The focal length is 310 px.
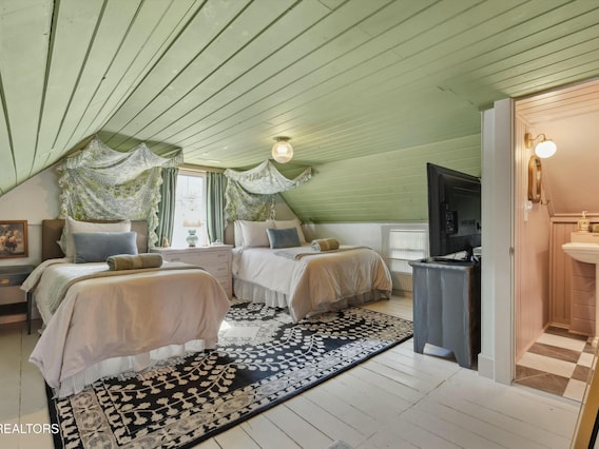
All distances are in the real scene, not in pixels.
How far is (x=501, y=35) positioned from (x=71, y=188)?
4.15 meters

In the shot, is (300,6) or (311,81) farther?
(311,81)

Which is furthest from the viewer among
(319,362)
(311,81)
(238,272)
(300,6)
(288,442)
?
(238,272)

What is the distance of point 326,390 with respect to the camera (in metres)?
2.02

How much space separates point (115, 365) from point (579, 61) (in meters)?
3.42

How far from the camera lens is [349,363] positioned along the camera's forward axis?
238cm

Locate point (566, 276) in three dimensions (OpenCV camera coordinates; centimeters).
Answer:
(273, 53, 315)

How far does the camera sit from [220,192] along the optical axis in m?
4.97

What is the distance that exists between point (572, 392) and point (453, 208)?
54.7 inches

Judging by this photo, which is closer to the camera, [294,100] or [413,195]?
[294,100]

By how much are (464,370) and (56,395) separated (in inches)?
108

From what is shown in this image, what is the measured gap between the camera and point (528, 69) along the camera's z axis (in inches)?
67.0

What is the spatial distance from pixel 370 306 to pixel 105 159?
3416 mm

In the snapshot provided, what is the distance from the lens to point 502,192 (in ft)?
6.95

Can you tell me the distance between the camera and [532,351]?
264 centimetres

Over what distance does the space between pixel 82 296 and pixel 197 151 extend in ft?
7.12

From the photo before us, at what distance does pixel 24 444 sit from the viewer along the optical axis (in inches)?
60.7

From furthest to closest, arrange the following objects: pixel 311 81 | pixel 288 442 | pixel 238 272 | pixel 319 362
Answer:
pixel 238 272, pixel 319 362, pixel 311 81, pixel 288 442

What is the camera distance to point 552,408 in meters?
1.82

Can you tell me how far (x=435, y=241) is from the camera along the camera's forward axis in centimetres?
231

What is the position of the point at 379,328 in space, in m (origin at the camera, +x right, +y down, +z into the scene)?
(0.81, 1.05, 3.15)

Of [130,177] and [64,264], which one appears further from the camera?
[130,177]

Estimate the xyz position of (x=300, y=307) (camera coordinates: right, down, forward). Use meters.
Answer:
(0.01, 0.88, 3.32)
